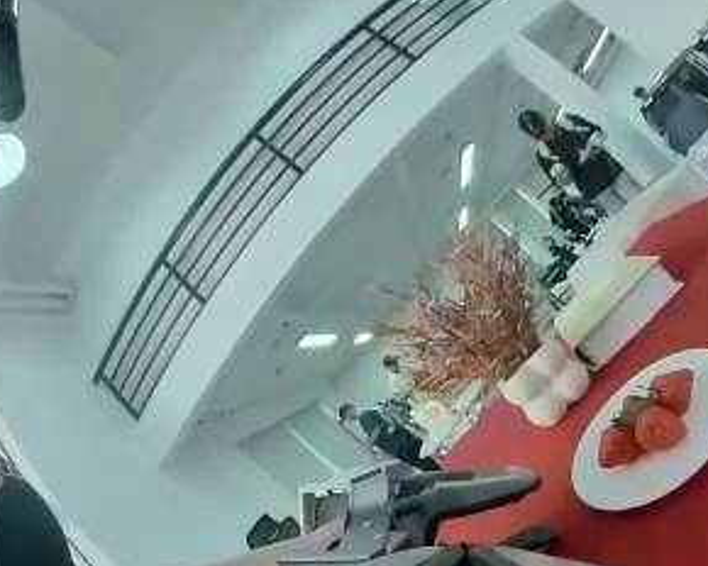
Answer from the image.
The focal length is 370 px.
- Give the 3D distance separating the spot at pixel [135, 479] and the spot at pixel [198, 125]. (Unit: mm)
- About 3500 mm
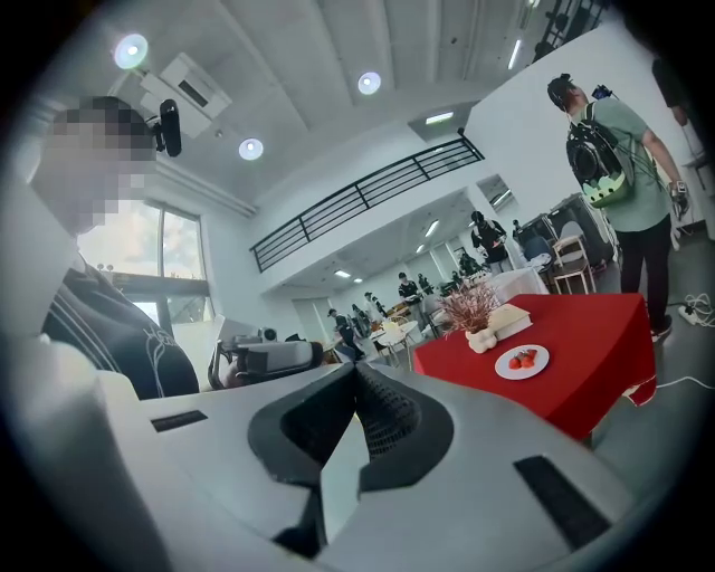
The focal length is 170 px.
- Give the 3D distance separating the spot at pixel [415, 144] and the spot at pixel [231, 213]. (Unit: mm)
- About 5014 mm
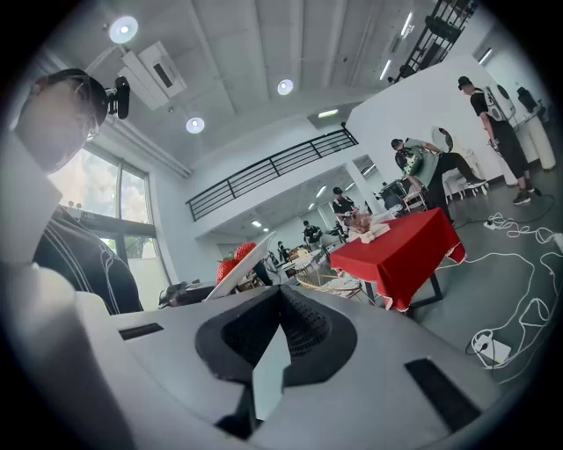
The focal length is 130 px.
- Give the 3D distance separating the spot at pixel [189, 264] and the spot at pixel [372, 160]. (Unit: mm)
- About 6225 mm
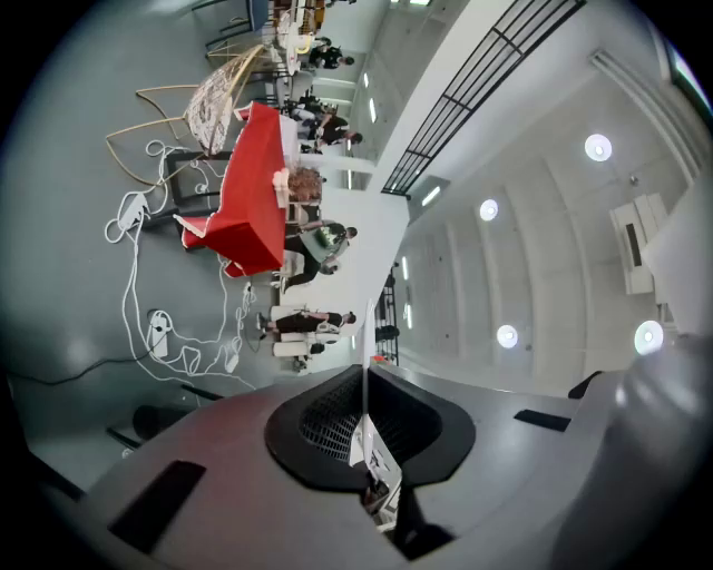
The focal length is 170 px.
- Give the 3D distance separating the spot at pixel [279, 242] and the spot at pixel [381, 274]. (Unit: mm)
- About 3411 mm
